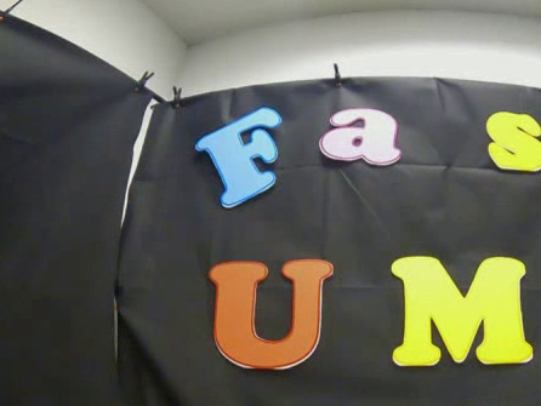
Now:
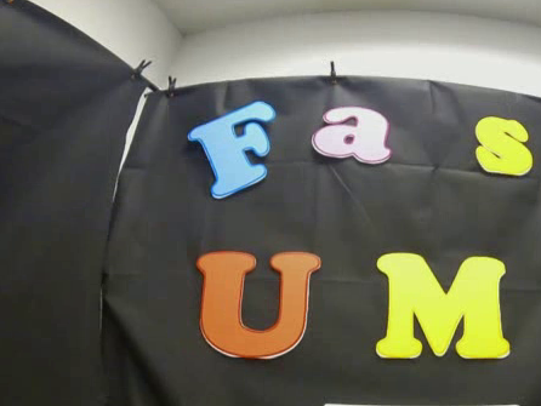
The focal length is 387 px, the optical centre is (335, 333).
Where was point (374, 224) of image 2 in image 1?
[386, 228]
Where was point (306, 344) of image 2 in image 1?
[321, 353]
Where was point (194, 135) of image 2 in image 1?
[202, 144]
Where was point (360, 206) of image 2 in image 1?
[372, 210]
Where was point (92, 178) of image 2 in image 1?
[101, 192]
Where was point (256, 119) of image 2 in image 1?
[262, 125]
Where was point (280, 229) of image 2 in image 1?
[291, 236]
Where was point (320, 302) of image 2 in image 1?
[334, 309]
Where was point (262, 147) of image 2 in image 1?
[270, 153]
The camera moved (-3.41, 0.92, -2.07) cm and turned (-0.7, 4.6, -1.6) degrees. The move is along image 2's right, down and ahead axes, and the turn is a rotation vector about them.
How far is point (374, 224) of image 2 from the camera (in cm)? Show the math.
In image 1: (386, 228)
Lens distortion: too large to triangulate
Estimated depth ≈ 92.5 cm
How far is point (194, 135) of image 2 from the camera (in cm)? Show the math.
In image 1: (202, 144)
Lens distortion: too large to triangulate
Estimated depth ≈ 92.4 cm
